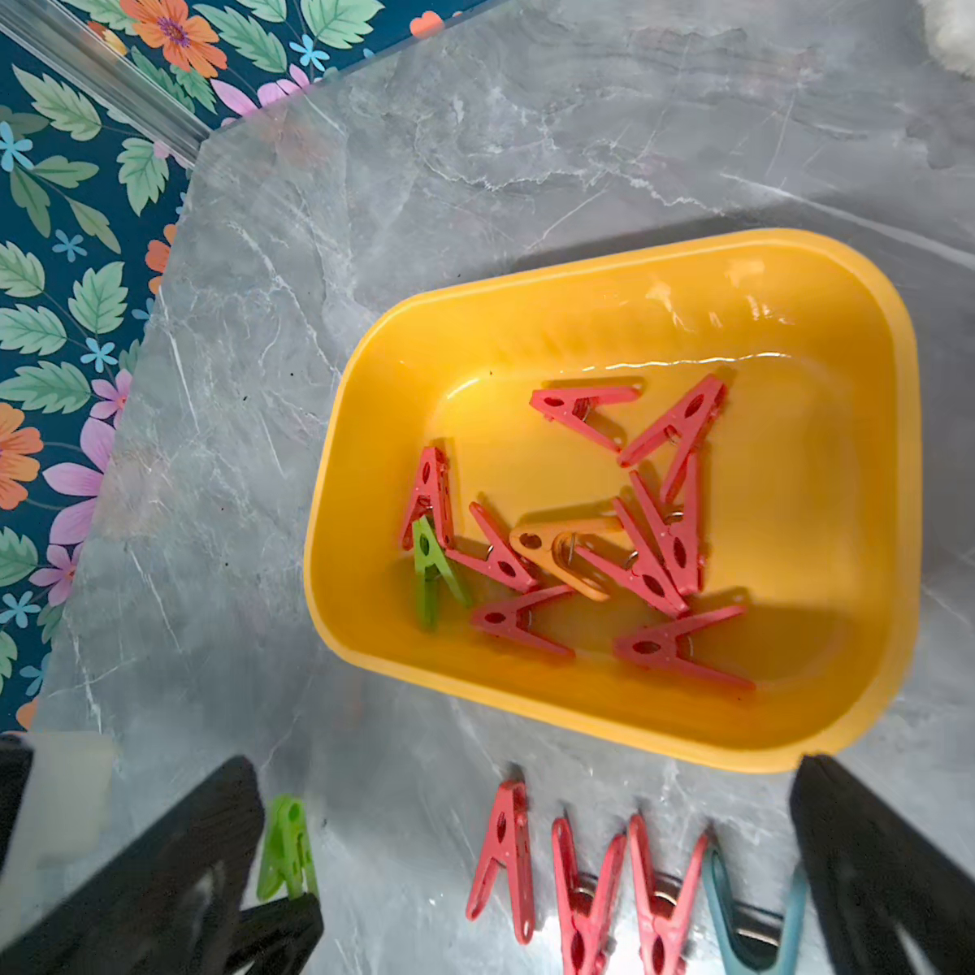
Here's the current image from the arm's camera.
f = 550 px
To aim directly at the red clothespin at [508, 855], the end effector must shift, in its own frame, down.
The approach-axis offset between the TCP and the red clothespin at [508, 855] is 8.2 centimeters.
